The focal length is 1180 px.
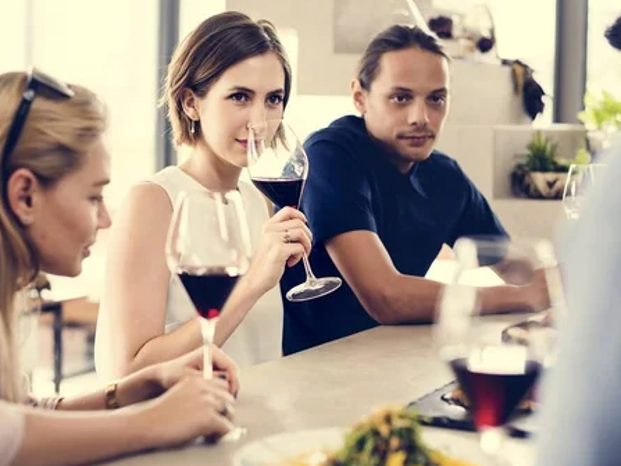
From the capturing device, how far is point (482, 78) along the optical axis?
5338 millimetres

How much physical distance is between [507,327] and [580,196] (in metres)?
1.39

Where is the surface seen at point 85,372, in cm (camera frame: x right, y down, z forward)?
(-116, 72, 608)

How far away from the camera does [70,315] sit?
19.3 ft

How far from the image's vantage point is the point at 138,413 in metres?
1.37

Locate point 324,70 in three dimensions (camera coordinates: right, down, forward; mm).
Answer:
(55, -638, 4615)

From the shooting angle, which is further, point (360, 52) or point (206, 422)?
point (360, 52)

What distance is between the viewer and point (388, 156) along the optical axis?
3113mm

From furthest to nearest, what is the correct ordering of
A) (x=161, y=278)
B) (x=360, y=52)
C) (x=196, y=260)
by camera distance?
(x=360, y=52) → (x=161, y=278) → (x=196, y=260)

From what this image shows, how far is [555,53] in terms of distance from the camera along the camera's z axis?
21.6ft

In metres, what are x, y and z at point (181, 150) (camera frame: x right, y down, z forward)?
(-0.30, -0.19, 2.71)

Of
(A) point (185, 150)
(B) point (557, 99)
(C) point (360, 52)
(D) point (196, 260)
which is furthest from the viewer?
(B) point (557, 99)

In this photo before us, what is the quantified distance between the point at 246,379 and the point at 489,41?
387cm

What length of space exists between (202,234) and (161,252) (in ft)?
2.73

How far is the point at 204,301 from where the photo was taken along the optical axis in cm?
142

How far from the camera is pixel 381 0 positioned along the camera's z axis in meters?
4.89

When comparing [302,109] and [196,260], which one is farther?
[302,109]

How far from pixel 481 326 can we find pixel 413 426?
0.27 meters

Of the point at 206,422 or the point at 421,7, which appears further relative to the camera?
the point at 421,7

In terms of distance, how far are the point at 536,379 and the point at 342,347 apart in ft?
3.81

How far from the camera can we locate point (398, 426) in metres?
1.19

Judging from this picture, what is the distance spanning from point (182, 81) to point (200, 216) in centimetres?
118

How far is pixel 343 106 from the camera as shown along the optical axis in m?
5.06
